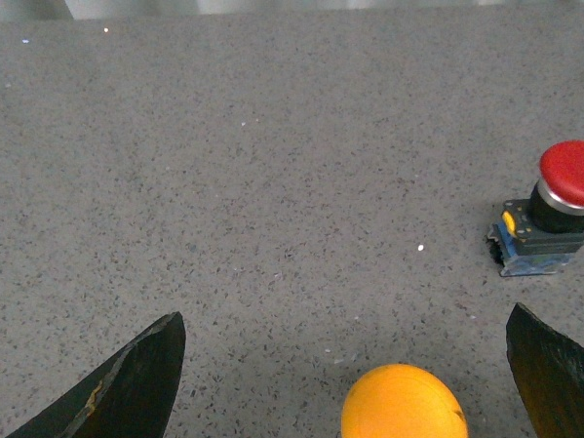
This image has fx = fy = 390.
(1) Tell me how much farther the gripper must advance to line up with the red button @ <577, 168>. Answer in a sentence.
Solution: For the fingertips to be even with the red button @ <577, 168>, the arm must advance 8.7 centimetres.
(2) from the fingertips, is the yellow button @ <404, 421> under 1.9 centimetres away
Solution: nope
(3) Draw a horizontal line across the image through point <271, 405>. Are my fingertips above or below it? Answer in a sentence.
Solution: The fingertips appear above point <271, 405> in the image.
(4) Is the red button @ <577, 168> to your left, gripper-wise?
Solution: nope
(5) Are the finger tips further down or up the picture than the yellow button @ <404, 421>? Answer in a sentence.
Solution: The finger tips are further up in the picture.
